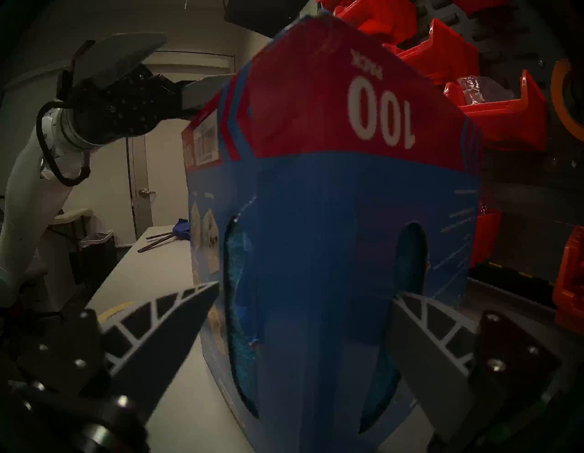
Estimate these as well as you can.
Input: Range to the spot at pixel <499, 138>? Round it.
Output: 19 centimeters
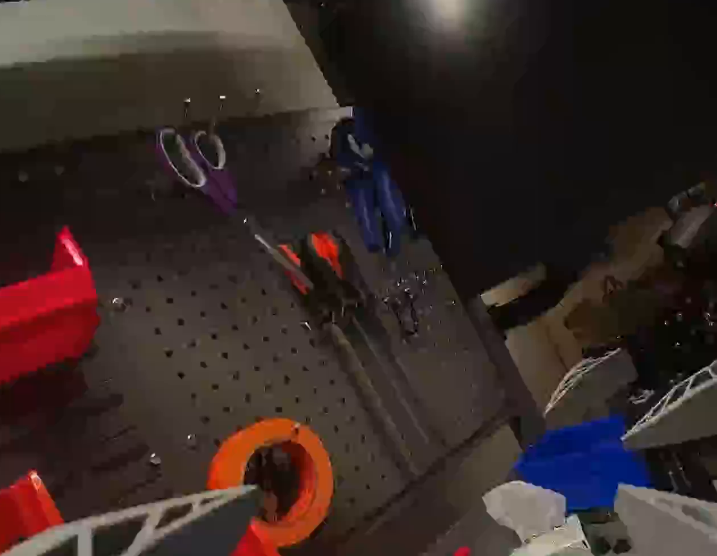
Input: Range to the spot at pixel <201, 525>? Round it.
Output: 9 centimeters
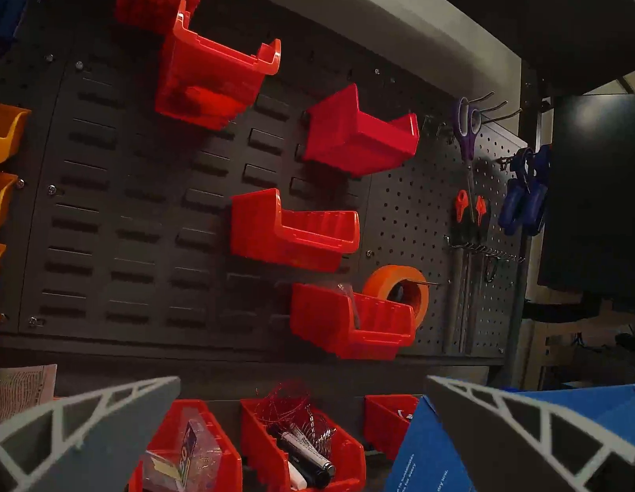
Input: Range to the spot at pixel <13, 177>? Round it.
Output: 37 centimeters
